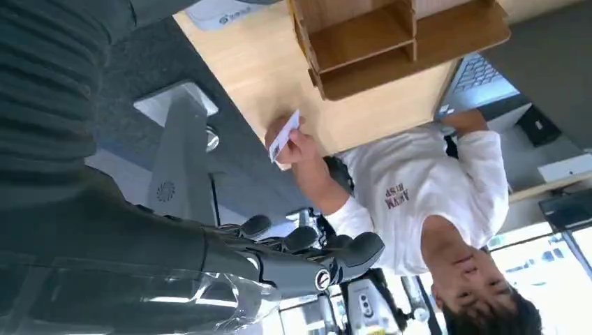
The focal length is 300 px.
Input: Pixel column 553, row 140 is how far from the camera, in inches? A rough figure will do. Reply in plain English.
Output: From where the picture was taken, pixel column 553, row 140 is about 107 in away.
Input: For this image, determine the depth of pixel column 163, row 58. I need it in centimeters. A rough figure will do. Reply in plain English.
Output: Along the camera's viewing axis, pixel column 163, row 58 is 129 cm out.
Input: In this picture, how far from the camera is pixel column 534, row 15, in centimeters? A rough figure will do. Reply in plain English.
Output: Pixel column 534, row 15 appears at a camera distance of 48 cm.
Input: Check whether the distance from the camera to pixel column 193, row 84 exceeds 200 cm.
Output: no
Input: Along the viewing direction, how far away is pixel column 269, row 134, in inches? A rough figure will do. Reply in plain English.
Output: The depth of pixel column 269, row 134 is 22 in.
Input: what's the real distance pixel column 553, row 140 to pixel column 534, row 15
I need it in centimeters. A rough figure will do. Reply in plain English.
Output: The 3D distance between pixel column 553, row 140 and pixel column 534, row 15 comes to 299 cm.
